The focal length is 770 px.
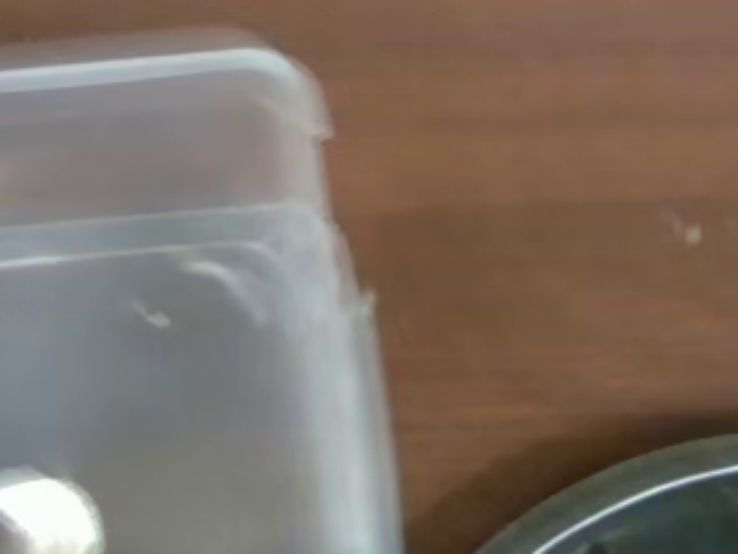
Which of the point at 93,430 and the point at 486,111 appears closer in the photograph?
the point at 93,430

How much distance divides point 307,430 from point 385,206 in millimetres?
97

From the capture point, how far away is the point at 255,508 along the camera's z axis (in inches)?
10.31

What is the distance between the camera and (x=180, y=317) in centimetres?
28.7

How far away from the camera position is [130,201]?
0.302 m

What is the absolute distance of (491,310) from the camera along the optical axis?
0.302 meters

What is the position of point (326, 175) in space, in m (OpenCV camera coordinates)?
(-0.018, -0.041, 0.316)

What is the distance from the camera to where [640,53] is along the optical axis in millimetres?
355

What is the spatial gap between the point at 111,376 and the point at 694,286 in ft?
0.747

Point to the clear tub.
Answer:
[307,152]

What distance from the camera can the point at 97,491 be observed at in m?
0.259

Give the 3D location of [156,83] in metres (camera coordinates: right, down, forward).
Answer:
(-0.091, -0.083, 0.324)

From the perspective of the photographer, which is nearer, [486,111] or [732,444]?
[732,444]

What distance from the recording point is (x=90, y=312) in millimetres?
283

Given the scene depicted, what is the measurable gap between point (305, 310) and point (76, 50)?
15.5 cm

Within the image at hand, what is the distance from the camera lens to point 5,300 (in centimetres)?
28.2

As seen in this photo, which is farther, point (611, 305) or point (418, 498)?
point (611, 305)
